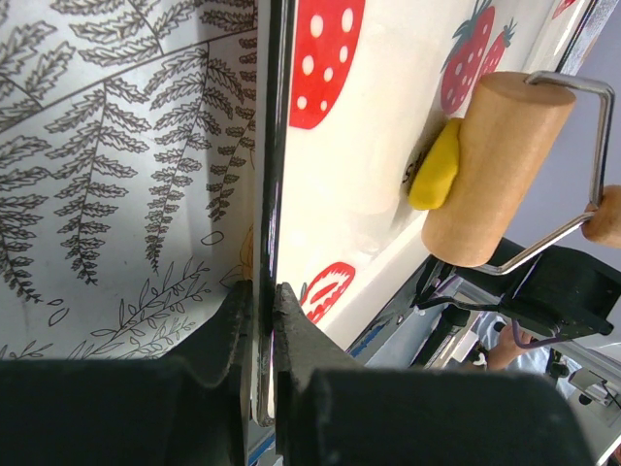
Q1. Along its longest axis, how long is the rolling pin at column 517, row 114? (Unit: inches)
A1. 4.1 inches.

